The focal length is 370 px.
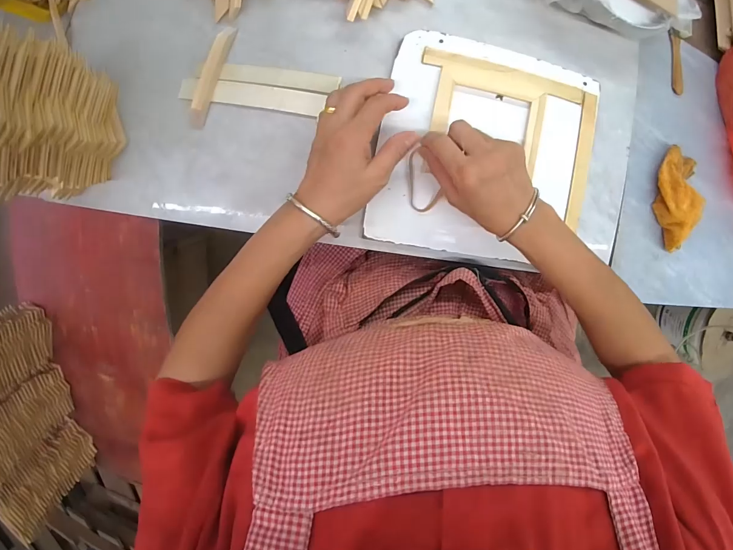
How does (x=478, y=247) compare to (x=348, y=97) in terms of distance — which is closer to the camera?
(x=348, y=97)

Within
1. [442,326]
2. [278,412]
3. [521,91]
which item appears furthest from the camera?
[521,91]

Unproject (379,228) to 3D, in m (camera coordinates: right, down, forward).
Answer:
(0.012, -0.047, 0.374)

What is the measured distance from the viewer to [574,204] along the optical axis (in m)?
0.354

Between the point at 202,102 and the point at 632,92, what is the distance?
1.622ft

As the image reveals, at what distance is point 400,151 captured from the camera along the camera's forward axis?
0.306m

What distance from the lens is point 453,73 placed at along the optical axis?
1.062 ft

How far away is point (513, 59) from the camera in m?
0.318

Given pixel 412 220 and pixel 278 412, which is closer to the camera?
pixel 278 412

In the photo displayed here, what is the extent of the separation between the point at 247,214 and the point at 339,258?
0.116 metres

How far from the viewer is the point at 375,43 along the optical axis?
327mm

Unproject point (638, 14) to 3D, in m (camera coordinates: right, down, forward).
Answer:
(0.283, -0.292, 0.253)

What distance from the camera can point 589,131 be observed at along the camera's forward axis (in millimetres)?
332

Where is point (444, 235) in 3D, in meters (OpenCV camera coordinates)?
(0.078, -0.040, 0.369)

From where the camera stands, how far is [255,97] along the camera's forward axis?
34.1 cm

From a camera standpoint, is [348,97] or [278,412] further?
[348,97]

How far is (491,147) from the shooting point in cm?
27.4

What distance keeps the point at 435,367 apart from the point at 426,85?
265 millimetres

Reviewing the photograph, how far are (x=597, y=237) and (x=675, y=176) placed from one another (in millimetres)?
136

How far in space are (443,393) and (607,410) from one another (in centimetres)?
12.1

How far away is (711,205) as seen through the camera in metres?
0.365

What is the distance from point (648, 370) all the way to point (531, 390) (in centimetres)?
12.8

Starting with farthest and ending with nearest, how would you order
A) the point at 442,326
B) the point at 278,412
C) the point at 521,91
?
the point at 521,91
the point at 442,326
the point at 278,412
